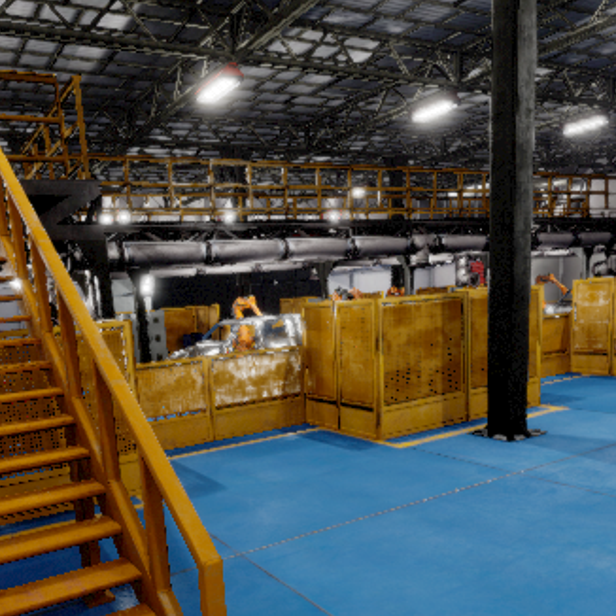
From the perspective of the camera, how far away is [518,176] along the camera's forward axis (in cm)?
960

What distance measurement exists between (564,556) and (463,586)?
3.64 feet

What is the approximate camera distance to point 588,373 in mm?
15711

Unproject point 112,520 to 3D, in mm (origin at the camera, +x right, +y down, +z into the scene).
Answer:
(-1315, 1430, 3746)

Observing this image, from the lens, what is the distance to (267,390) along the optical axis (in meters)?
10.9

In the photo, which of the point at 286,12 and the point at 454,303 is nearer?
the point at 454,303

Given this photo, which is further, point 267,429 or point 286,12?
point 286,12

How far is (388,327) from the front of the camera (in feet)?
32.6

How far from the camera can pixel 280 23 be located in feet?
46.5

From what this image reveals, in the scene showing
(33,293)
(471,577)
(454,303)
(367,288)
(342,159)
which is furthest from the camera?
(367,288)

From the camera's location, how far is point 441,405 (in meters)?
10.6

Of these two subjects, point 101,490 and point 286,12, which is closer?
point 101,490

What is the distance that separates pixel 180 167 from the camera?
3129cm

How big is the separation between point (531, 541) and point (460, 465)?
101 inches

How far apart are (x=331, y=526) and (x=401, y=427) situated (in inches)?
164

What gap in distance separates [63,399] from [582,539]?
4829 mm

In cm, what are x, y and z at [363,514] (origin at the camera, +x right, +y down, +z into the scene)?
(60, 228, 643)

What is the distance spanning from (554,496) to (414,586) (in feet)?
9.25

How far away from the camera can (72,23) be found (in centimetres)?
1546

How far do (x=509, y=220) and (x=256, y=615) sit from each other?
23.4 ft

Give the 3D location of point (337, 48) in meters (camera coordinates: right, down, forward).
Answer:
(0.63, -7.11, 19.27)

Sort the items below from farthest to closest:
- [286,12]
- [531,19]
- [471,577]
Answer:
[286,12] > [531,19] > [471,577]

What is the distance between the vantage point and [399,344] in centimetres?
1007
